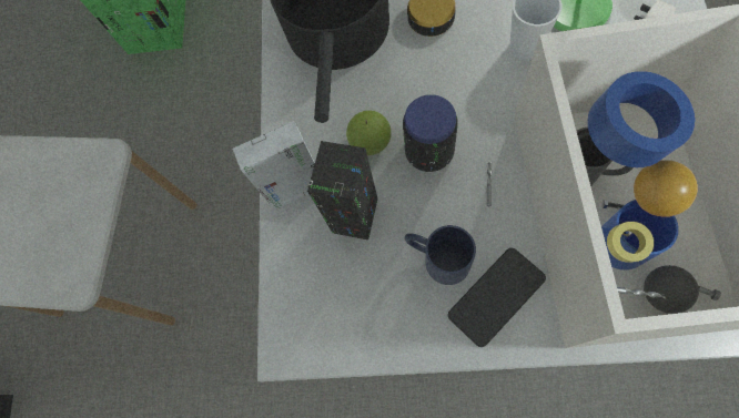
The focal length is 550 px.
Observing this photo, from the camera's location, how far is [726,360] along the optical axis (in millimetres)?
1511

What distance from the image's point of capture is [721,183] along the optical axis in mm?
785

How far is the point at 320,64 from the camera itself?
0.837 metres

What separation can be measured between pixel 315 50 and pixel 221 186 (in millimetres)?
1000

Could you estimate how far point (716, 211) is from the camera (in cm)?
80.8

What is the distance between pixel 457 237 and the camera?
819mm

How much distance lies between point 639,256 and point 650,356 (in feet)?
0.569

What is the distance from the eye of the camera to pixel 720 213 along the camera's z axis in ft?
2.618

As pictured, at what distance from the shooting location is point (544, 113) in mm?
738

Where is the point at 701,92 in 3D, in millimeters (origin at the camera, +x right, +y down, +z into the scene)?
(482, -169, 802)

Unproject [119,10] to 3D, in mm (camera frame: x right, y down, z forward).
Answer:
(-835, -663, 1792)

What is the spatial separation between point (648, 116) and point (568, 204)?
32.0 centimetres

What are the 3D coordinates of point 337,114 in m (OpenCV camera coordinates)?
(-0.056, -0.165, 0.949)

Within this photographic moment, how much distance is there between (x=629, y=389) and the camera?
1511 mm

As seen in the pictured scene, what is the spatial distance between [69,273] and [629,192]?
1.206 m

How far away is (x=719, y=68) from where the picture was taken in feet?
2.468
